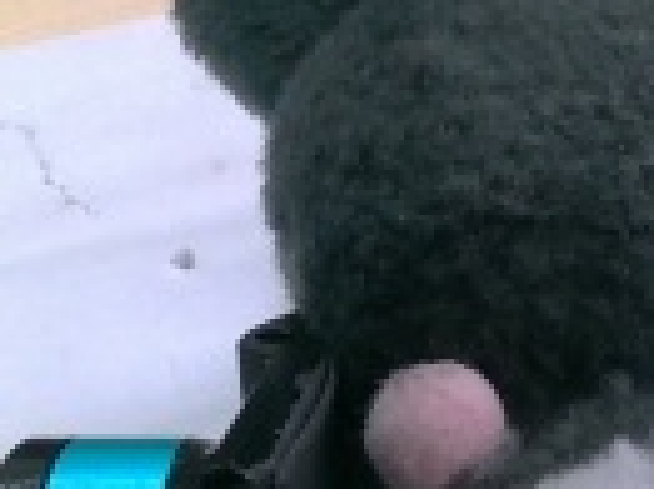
[request] what depth is pixel (461, 167) at
[inches]
[reply] 3.2 in
[request] distance from camera to pixel (122, 486) in inches?
[reply] 3.2 in
[request] Need depth of pixel (421, 461) from the camera. [inches]
[reply] 3.1 in
[request] Report the depth value at pixel (127, 107). [inches]
[reply] 12.2 in
